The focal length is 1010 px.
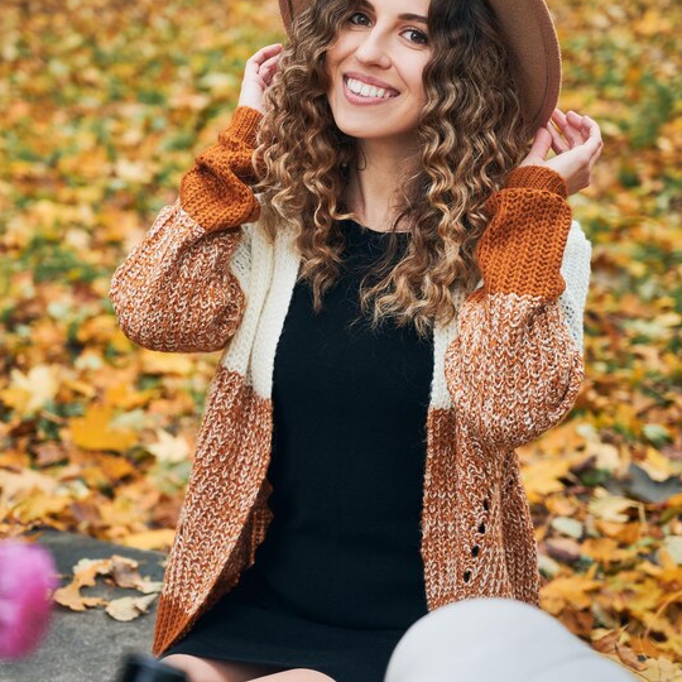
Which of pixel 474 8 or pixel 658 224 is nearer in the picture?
pixel 474 8

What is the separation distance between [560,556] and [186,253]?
155cm

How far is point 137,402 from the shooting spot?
361cm

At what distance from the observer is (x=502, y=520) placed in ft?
6.77

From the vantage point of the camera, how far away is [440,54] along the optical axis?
1.90 m

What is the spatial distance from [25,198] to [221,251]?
3323 millimetres

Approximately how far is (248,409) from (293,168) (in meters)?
0.50

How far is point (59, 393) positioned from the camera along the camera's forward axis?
11.9 feet

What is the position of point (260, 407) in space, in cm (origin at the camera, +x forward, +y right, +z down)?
(199, -16, 13)

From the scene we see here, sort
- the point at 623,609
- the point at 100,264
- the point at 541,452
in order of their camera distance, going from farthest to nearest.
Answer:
the point at 100,264
the point at 541,452
the point at 623,609

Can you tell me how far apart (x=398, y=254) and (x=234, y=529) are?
632 mm

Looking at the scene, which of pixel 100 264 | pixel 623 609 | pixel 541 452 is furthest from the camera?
pixel 100 264

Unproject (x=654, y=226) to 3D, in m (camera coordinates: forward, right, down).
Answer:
(4.46, 1.40, -0.51)

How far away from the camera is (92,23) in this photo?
7619 millimetres

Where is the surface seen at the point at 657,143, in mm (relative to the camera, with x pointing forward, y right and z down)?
(5160, 1636, -1022)

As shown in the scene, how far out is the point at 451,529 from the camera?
1904 mm

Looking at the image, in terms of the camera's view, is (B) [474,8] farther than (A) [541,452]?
No

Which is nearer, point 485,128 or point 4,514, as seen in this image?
point 485,128

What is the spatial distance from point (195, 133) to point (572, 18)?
3065mm

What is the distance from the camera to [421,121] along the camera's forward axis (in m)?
1.95

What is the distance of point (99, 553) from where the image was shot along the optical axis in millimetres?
2729

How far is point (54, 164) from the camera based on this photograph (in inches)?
214

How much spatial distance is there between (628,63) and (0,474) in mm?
4640
